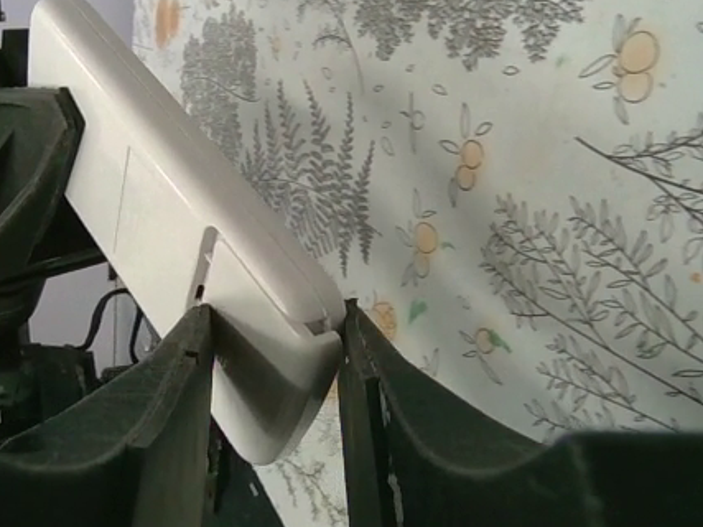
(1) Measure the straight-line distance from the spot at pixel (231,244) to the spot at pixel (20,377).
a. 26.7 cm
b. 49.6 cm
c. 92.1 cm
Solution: a. 26.7 cm
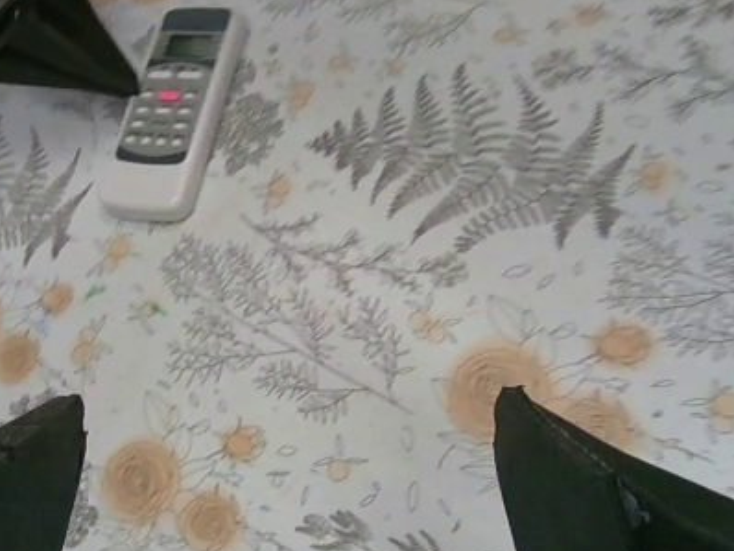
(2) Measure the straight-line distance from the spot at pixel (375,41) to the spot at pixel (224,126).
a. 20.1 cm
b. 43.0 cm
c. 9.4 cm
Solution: c. 9.4 cm
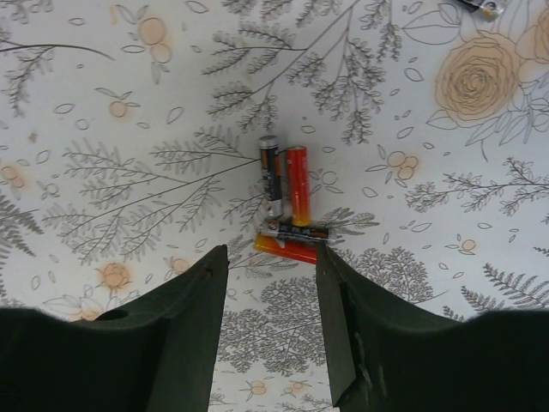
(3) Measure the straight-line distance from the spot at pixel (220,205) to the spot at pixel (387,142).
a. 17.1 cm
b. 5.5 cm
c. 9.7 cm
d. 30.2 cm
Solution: c. 9.7 cm
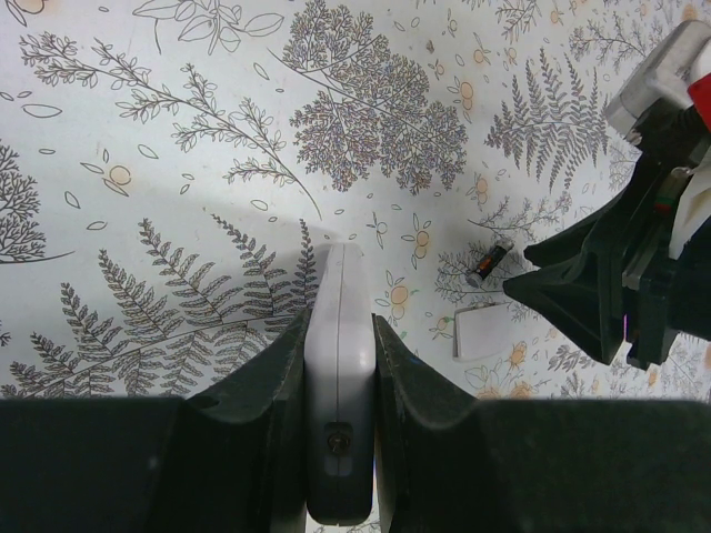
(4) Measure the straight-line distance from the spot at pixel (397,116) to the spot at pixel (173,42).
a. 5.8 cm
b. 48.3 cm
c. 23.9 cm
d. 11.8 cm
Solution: d. 11.8 cm
